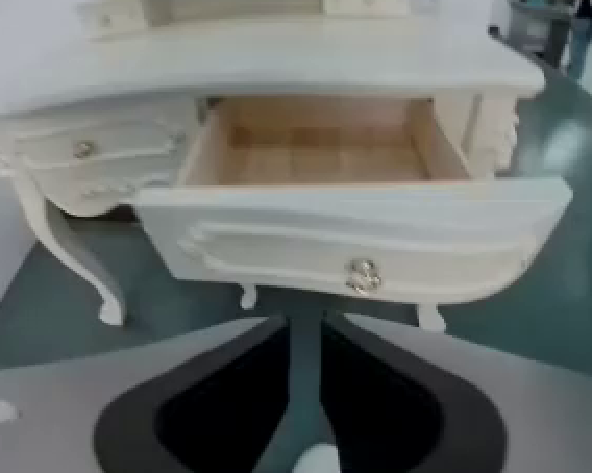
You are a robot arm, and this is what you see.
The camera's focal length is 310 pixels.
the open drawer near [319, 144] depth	45 cm.
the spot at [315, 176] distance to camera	41 cm.
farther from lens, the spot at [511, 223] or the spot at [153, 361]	The spot at [511, 223].
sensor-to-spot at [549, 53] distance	236 cm.
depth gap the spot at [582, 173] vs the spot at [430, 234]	97 cm.
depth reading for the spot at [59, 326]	92 cm.
